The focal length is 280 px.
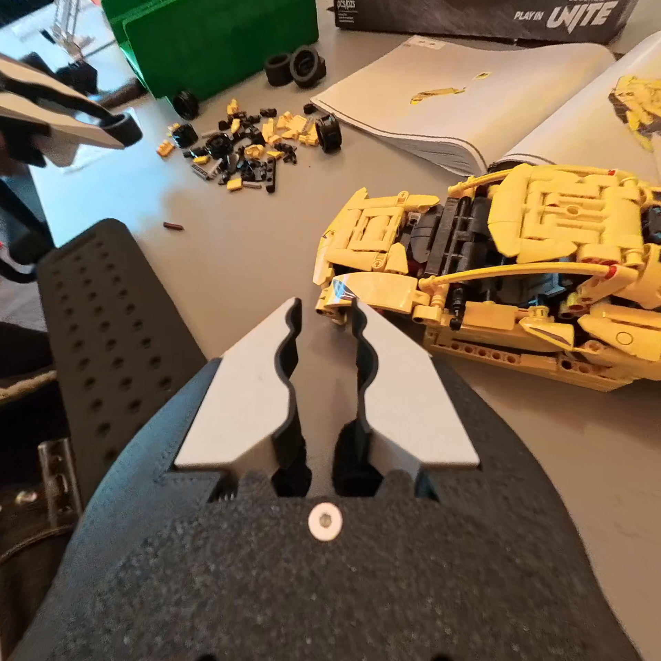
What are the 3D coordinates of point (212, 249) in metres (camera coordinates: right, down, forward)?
(-0.117, -0.080, 0.275)

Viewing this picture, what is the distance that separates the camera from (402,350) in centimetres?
9.7

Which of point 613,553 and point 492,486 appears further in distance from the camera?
point 613,553

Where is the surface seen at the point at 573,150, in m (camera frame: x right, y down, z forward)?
(0.177, -0.131, 0.202)

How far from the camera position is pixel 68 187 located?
39.3 centimetres

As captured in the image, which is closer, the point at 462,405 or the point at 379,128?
the point at 462,405

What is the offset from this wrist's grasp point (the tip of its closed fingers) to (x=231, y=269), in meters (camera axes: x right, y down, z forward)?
(-0.091, -0.042, 0.106)

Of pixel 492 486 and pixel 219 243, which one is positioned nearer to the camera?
pixel 492 486

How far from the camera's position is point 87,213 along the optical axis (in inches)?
13.78

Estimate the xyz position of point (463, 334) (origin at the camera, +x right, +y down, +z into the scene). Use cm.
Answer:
(7.6, 0.2, 15.9)

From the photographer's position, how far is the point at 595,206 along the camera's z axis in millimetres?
136

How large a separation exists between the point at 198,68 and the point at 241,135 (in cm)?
15.7

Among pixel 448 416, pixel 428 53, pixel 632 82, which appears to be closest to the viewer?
pixel 448 416

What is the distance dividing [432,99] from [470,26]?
154 millimetres

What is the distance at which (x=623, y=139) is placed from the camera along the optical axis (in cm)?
20.3

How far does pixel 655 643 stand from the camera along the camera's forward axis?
112 mm

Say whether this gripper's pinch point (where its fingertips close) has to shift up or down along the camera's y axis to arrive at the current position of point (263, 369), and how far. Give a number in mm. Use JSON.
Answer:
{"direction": "down", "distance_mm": 28}

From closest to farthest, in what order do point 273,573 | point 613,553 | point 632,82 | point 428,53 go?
1. point 273,573
2. point 613,553
3. point 632,82
4. point 428,53

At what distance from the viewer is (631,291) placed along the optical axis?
0.12m

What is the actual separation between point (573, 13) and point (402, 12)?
213 mm

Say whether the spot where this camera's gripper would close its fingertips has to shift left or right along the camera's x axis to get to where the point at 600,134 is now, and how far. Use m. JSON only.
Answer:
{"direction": "right", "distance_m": 0.200}

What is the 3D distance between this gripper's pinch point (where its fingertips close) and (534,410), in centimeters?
13.3

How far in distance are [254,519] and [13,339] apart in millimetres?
320

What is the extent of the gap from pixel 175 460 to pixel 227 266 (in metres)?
0.23

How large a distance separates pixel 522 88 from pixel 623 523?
13.94 inches

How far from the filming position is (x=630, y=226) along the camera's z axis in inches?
4.98

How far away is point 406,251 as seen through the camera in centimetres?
18.2
